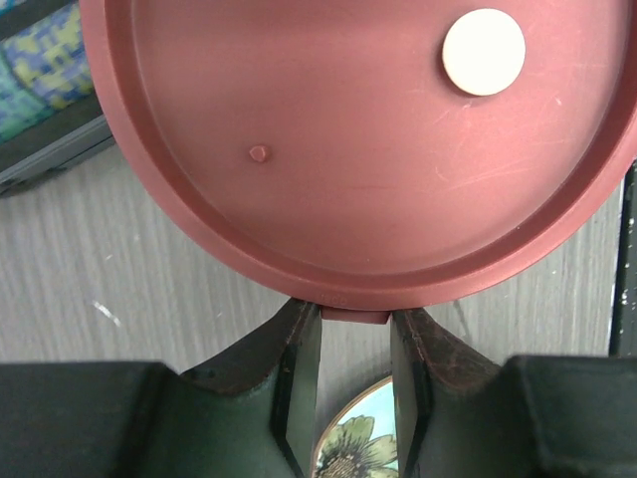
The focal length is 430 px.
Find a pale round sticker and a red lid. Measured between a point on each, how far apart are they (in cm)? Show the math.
Pale round sticker: at (486, 40), depth ≈ 11.2 cm
Red lid: at (377, 188), depth ≈ 12.4 cm
Offset in the image plane ≈ 4.7 cm
Depth offset = 12.4 − 11.2 = 1.2 cm
Total distance = √(offset in the image plane² + depth offset²) = √(4.7² + 1.2²) = 4.9 cm
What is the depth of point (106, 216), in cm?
29.3
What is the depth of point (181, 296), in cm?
30.7
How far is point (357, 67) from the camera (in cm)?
11.7
